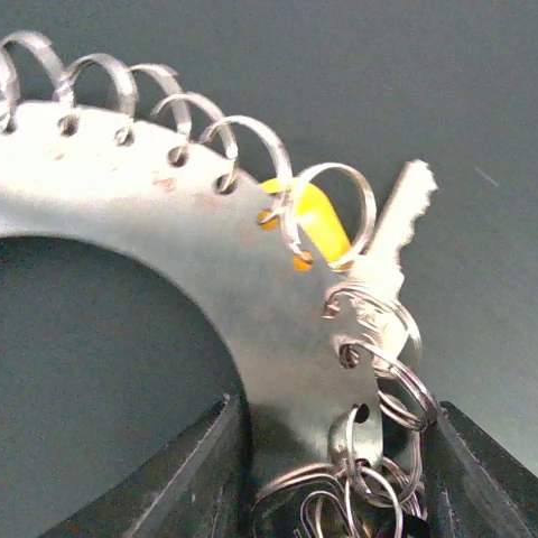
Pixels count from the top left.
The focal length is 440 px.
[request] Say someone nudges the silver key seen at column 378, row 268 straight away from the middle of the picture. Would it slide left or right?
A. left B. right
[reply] B
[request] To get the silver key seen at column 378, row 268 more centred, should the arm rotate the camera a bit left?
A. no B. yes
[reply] A
